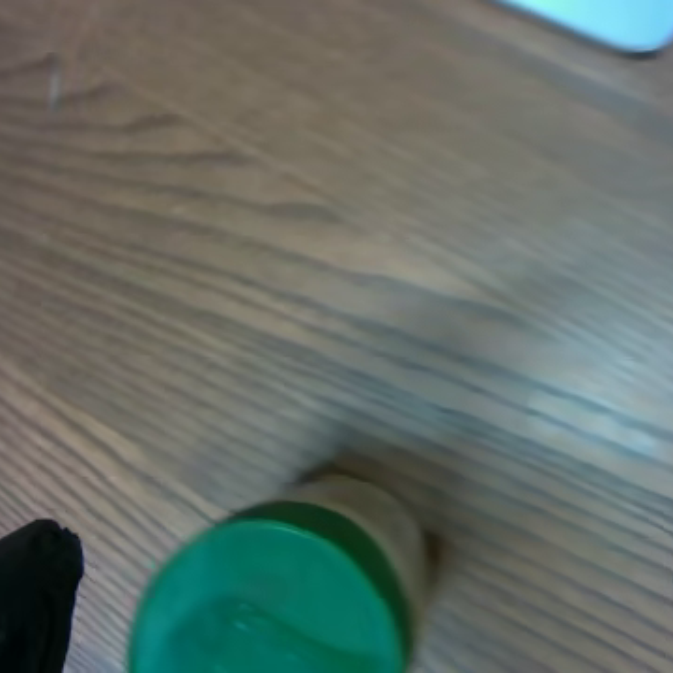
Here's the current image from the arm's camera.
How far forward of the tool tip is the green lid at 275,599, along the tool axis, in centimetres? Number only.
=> 2.8
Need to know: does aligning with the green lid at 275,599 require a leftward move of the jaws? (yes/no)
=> Yes
